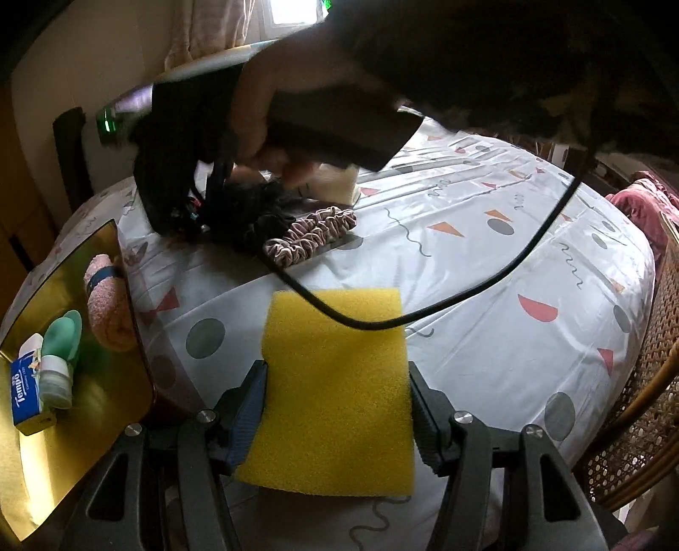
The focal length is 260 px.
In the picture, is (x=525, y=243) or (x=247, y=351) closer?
(x=247, y=351)

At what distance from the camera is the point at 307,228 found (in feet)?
0.701

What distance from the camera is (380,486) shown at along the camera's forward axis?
7.6 centimetres

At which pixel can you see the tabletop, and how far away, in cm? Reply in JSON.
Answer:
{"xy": [488, 331], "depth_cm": 14.6}

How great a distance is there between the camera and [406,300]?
170 mm

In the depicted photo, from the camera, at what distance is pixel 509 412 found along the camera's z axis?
4.27 inches

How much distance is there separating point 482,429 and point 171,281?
0.240m

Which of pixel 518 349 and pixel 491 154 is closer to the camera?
pixel 518 349

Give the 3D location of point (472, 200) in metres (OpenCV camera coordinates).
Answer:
(0.166, -0.114, 0.266)

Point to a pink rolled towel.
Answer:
[106,305]

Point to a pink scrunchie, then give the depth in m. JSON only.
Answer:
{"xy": [310, 237], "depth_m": 0.200}

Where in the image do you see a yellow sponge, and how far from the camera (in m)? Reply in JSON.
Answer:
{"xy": [335, 382], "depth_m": 0.104}

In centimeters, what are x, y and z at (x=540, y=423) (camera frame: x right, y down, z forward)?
(11.7, 7.2, 9.9)

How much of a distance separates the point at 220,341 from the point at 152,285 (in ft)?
0.367

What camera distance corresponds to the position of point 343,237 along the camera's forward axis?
223 mm

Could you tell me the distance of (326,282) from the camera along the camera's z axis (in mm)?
187

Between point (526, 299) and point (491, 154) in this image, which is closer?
point (526, 299)

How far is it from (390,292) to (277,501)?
0.119 metres

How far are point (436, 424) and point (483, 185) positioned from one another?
1.129 feet

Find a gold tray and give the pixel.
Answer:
[64, 458]

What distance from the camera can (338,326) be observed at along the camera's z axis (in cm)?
12.0

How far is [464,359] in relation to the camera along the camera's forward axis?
0.135m
